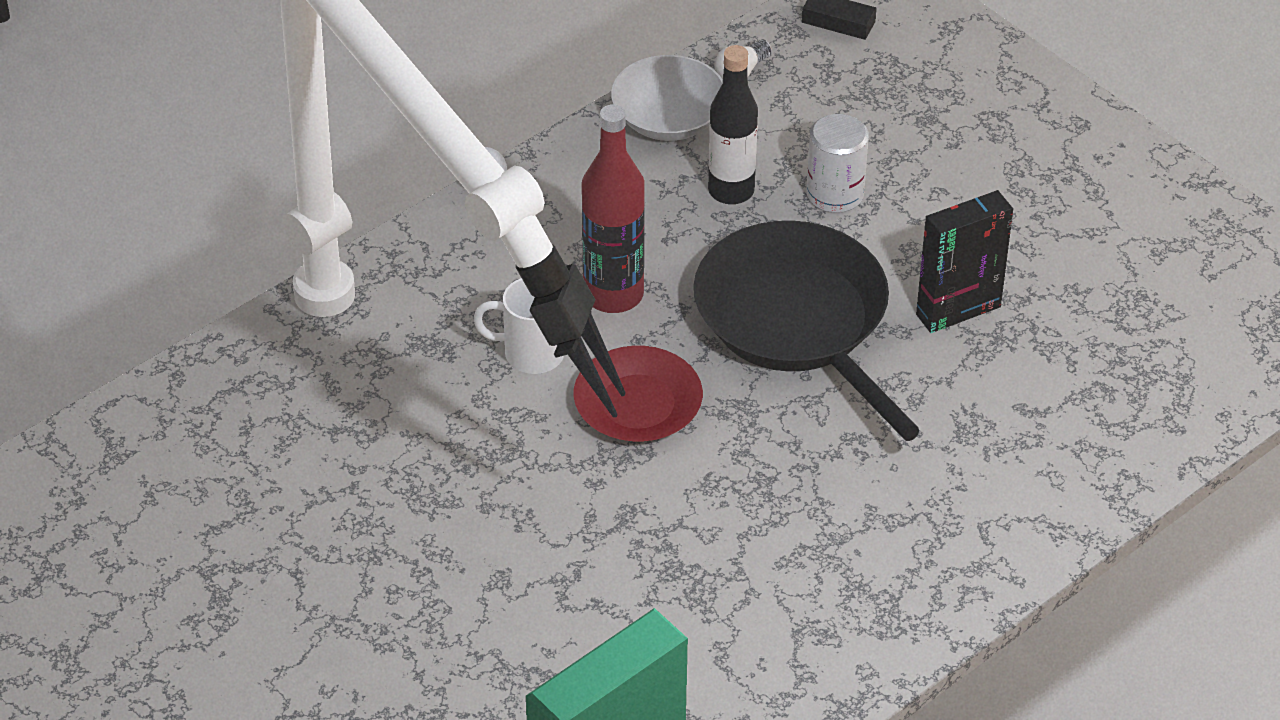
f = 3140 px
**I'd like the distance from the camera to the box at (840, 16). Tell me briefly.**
About 4.22 m.

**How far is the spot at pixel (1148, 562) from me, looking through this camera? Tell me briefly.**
Maybe 4.49 m.

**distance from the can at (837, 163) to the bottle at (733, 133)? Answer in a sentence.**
I'd say 0.14 m.

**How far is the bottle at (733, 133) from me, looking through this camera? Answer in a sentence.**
I'd say 3.92 m.

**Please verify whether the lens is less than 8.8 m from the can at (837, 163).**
yes

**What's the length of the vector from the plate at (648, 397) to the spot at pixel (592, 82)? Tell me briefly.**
Around 1.49 m, point to point.

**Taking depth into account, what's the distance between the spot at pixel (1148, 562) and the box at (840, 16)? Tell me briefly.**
Around 0.92 m, point to point.

